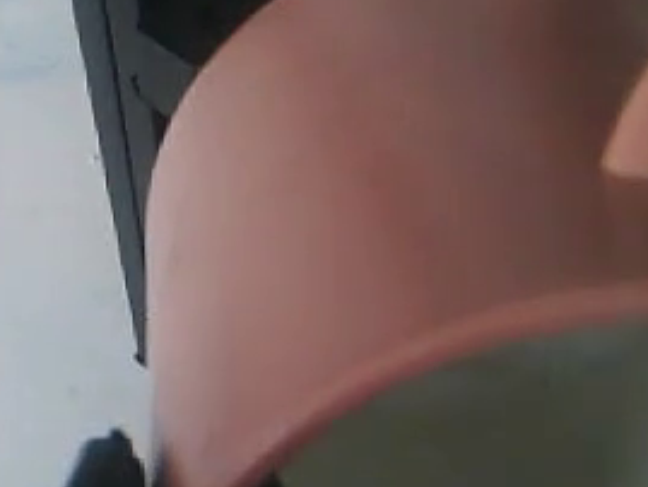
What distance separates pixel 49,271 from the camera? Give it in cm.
41.8 cm.
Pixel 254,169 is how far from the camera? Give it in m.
0.117 m.
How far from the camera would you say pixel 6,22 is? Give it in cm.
49.0 cm.
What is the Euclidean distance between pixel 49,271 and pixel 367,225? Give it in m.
0.334 m.
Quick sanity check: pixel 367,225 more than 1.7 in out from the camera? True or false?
True.
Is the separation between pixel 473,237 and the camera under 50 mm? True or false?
False.
